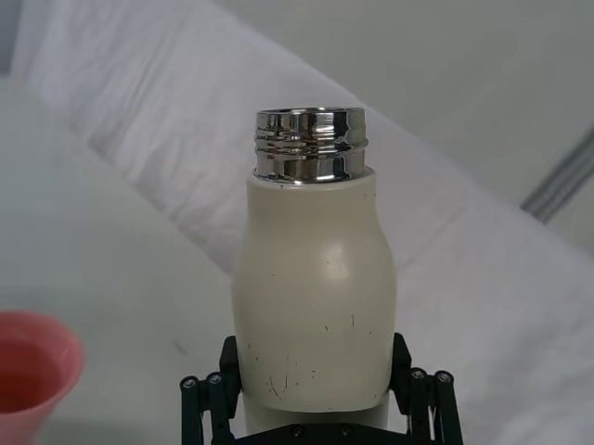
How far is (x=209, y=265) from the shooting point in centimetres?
53.6

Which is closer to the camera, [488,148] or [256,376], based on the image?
[256,376]

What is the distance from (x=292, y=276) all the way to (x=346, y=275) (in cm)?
1.8

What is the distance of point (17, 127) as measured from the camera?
56.6cm

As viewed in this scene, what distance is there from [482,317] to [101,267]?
469 mm

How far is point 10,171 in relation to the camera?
0.463 m

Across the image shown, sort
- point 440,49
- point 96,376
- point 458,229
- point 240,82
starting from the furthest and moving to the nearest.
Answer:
point 440,49
point 240,82
point 458,229
point 96,376

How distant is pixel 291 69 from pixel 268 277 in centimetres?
49.2

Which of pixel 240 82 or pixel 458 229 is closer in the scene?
pixel 458 229

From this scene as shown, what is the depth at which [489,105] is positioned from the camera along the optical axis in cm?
62.4

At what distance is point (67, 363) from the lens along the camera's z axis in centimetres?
21.8

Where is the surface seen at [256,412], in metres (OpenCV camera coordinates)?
(-0.018, 0.074, 0.145)

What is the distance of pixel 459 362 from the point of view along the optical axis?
0.488 metres

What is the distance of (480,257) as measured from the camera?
466 millimetres

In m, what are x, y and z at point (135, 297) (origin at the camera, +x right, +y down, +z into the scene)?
(-0.184, 0.076, 0.399)

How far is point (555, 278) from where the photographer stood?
435 millimetres

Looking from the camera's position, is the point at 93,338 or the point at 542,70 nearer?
the point at 93,338

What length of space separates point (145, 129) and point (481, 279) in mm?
606

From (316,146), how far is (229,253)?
1.727 feet

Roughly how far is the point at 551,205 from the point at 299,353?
0.644 meters

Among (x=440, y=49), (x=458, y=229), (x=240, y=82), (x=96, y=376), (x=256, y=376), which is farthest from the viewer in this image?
(x=440, y=49)

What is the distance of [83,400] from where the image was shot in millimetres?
279

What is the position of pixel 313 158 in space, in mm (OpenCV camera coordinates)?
(3, -22, 115)
